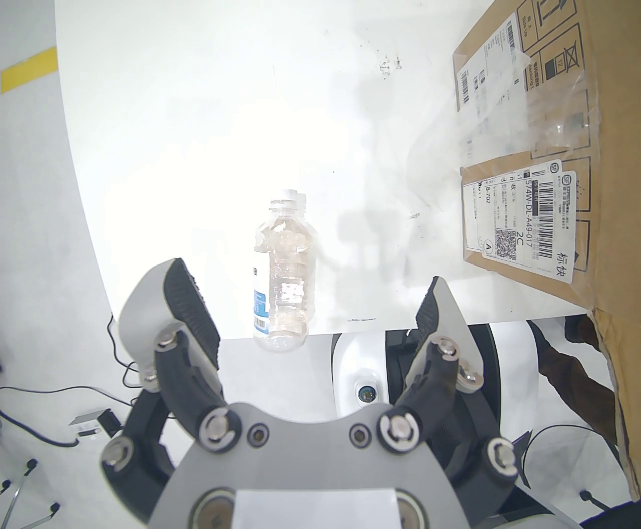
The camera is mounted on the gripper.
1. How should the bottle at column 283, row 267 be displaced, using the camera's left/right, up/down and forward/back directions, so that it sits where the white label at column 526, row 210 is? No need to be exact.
Right: 21 centimetres; up: 5 centimetres; back: 8 centimetres.
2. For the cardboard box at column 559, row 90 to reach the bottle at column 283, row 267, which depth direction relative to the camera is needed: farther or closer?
Farther.
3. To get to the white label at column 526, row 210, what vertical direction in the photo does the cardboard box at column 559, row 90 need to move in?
Down.
